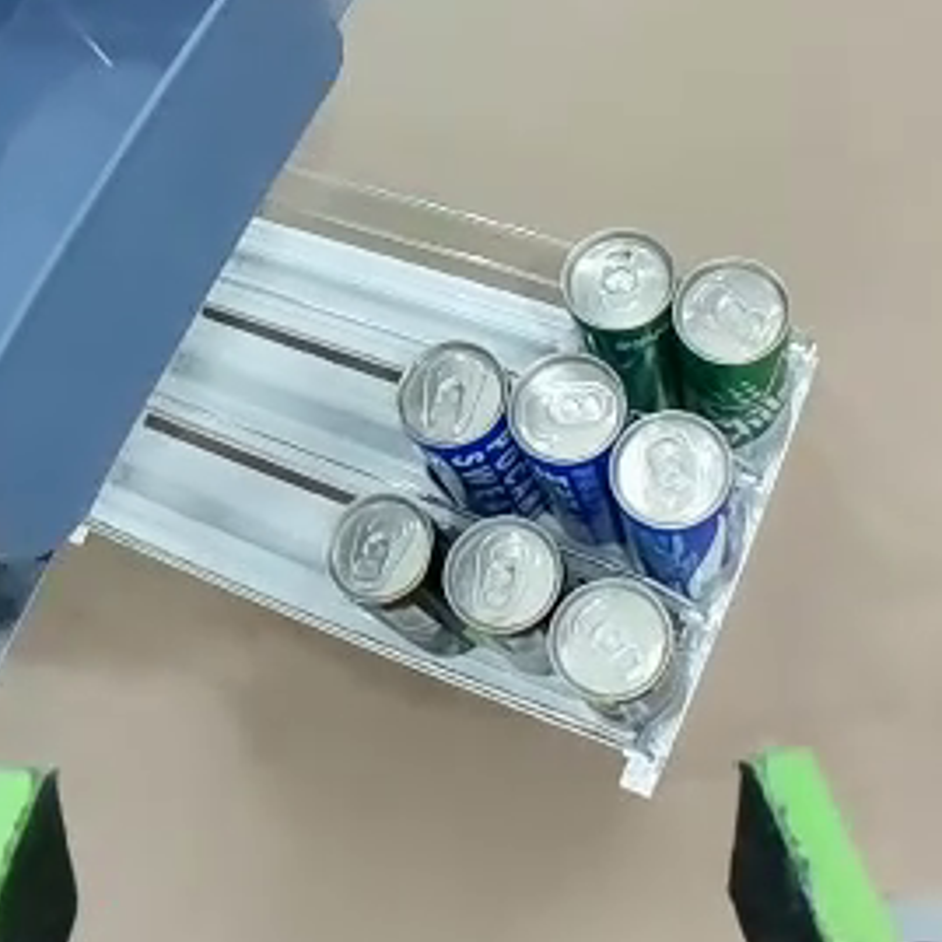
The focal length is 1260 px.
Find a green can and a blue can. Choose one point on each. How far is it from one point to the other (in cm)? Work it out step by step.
Green can: pixel (730, 320), depth: about 53.2 cm
Blue can: pixel (674, 467), depth: about 51.2 cm
Gap across the image: about 6.9 cm
Depth gap = 53.2 - 51.2 = 2.0 cm
Straight-line distance = sqrt(gap across the image^2 + depth gap^2) = sqrt(6.9^2 + 2.0^2) = 7.2 cm
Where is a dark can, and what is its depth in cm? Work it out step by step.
Location: (456, 383)
Edge pixels: (420, 450), (504, 425)
Span in the image = sqrt((504 - 420)^2 + (450 - 425)^2) = 88 px
Actual span: about 3.8 cm
Distance = focal length * actual span / span in the image = 1260 * 3.8 / 88 = 54.4 cm
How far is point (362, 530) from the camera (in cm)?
55.7
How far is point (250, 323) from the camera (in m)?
0.76
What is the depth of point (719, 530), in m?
0.56
